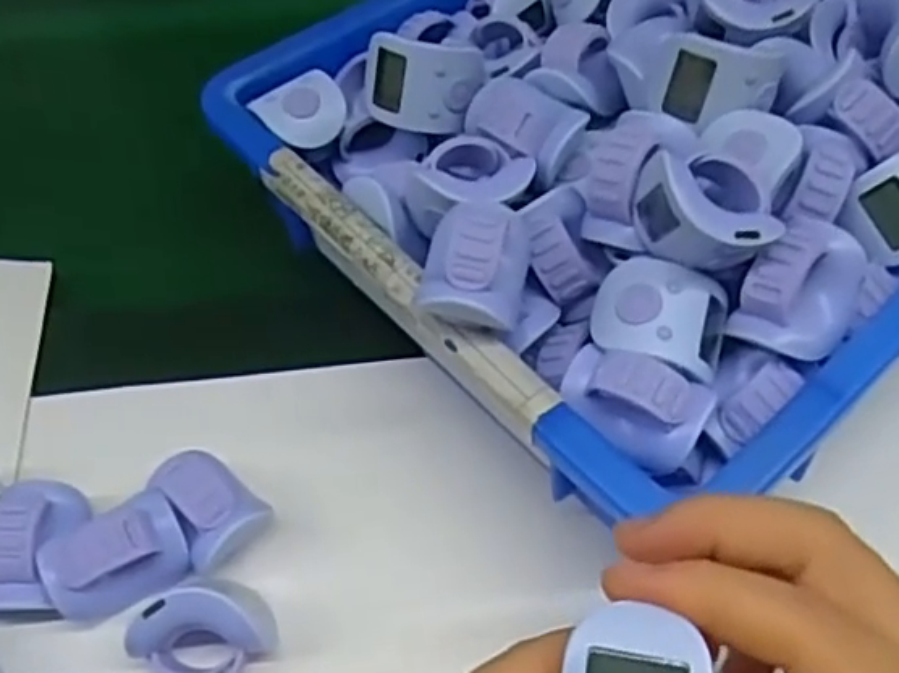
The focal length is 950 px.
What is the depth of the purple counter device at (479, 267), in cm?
27.5
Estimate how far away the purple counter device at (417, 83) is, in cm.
33.9
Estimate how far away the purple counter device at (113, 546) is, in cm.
29.5
